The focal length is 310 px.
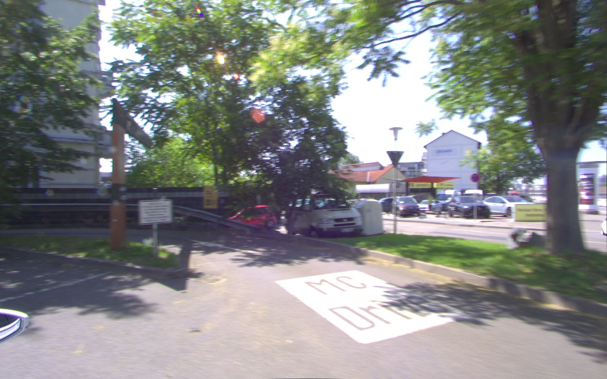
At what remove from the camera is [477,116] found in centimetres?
951

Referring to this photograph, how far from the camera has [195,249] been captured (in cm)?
798

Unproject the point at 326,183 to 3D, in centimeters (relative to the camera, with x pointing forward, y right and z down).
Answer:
(1059, 78, -41)

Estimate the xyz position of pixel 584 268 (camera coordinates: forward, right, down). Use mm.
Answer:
(4966, 4491, 1126)

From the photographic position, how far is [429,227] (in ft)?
60.4

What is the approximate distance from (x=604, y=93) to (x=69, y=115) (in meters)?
12.4

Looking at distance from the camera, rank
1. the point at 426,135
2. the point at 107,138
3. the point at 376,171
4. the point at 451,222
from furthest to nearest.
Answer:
the point at 376,171
the point at 451,222
the point at 107,138
the point at 426,135

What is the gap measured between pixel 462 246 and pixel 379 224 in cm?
621

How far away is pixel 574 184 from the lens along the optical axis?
5.40 metres

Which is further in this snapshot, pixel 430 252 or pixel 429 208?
pixel 429 208

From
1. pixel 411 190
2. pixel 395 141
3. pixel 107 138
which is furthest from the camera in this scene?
pixel 411 190

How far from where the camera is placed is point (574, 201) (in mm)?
5421

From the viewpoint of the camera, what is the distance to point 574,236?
5.40 metres

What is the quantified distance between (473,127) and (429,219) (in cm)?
1572

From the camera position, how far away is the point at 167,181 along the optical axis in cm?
1714

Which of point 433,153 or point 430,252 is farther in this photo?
point 433,153

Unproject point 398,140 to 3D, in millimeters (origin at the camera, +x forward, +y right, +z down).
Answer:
(13440, 4082, -2269)

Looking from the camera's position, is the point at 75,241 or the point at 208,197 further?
the point at 208,197

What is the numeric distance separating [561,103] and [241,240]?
8.04 metres

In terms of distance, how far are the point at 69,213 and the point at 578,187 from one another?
51.1ft

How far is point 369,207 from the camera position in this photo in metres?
13.6

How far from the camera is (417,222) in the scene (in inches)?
898

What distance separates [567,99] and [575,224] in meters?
2.07
